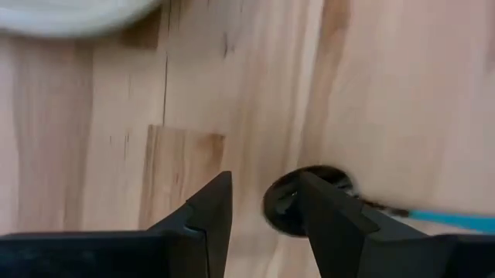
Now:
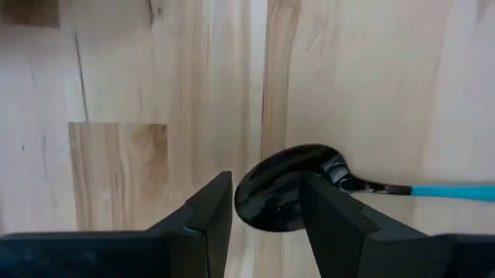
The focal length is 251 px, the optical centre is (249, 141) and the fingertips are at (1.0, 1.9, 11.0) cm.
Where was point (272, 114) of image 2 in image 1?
[310, 139]
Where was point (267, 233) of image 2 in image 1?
[294, 237]
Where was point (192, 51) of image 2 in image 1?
[253, 81]
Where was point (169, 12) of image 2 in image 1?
[240, 49]
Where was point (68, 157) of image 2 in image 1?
[143, 153]
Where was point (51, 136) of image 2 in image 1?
[133, 134]
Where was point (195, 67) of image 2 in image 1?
[253, 94]
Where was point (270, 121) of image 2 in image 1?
[307, 144]
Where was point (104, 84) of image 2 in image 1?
[181, 98]
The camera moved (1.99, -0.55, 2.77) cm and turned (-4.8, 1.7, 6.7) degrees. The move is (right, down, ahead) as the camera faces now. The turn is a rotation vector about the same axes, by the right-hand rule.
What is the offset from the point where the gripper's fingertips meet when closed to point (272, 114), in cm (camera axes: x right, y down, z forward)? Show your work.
Match in image 1: (310, 139)
Lens distortion: small
With the camera's turn undone = (310, 139) rotated by (4.8, -1.7, -6.7) degrees = (301, 111)
Disparity in x = 301 - 272 = 29 px
Pixels from centre = 301 - 249 = 52 px
Depth = (focal length × move right - pixels from centre × move ahead) / disparity = (251 × 1.99 - 52 × 2.77) / 29 = (499.49 - 144.04) / 29 = 355.45 / 29 = 12.3 cm
Right of the camera = (x - centre x) × depth / focal length = (272 - 249) × 12.3 / 251 = 1.1 cm
Down from the camera = (y - centre y) × depth / focal length = (114 - 141) × 12.3 / 251 = -1.3 cm
Offset = (right, down, depth) - fingertips = (1.1, -1.3, 12.3) - (1.0, 1.9, 11.0) = (0.1, -3.2, 1.3) cm
Between the fingers? no
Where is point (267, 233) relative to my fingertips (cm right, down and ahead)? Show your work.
Match in image 1: (294, 237)
Lens distortion: small
With the camera's turn undone = (294, 237) rotated by (4.8, -1.7, -6.7) degrees = (295, 208)
Disparity in x = 295 - 267 = 28 px
Pixels from centre = 295 - 249 = 46 px
Depth = (focal length × move right - pixels from centre × move ahead) / disparity = (251 × 1.99 - 46 × 2.77) / 28 = (499.49 - 127.42) / 28 = 372.07 / 28 = 13.3 cm
Right of the camera = (x - centre x) × depth / focal length = (267 - 249) × 13.3 / 251 = 1.0 cm
Down from the camera = (y - centre y) × depth / focal length = (233 - 141) × 13.3 / 251 = 4.9 cm
Offset = (right, down, depth) - fingertips = (1.0, 4.9, 13.3) - (1.0, 1.9, 11.0) = (0.0, 3.0, 2.3) cm
Between the fingers? no
